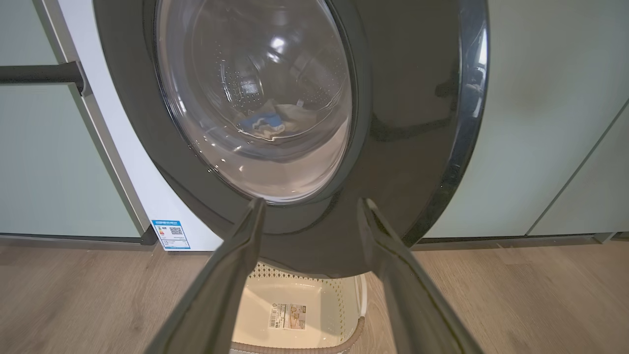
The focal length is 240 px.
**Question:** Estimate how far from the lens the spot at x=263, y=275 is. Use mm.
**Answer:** Estimated at 588mm.

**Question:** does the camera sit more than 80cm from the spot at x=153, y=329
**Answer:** No

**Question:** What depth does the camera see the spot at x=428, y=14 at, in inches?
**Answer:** Roughly 5.4in from the viewpoint.

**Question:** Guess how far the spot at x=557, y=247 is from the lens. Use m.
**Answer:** Around 0.746m.

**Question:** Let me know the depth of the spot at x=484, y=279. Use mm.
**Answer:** Somewhere near 641mm.

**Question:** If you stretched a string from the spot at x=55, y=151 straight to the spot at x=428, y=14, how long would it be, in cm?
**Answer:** 62.8cm

